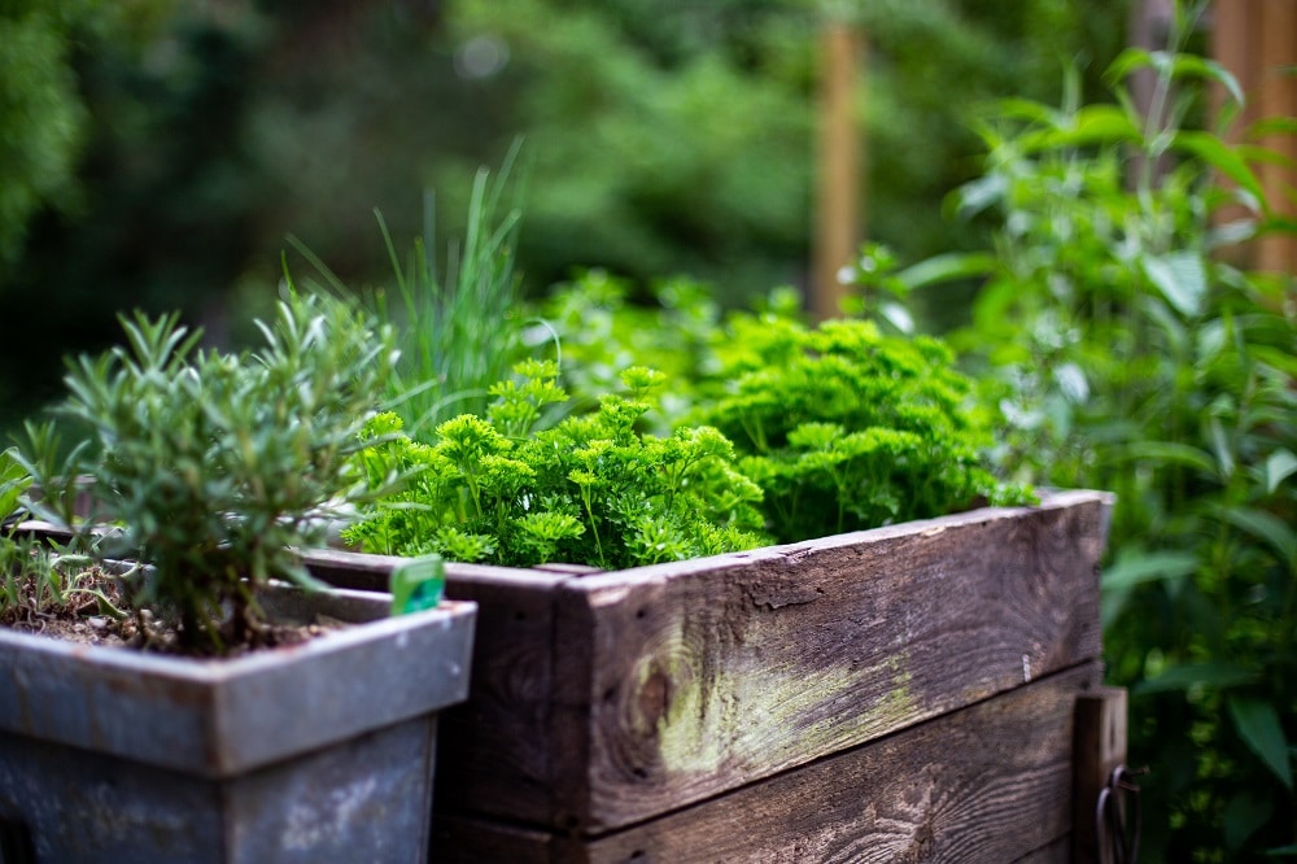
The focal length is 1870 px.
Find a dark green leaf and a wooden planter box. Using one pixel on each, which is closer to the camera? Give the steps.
Dark green leaf: pixel (1196, 677), depth ≈ 181.1 cm
Wooden planter box: pixel (791, 699), depth ≈ 138.3 cm
Depths: 138.3 < 181.1
Closer: wooden planter box
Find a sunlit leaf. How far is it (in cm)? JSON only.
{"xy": [947, 269], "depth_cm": 216.5}
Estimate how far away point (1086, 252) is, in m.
2.088
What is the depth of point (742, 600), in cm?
133.6
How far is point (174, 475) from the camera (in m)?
1.159
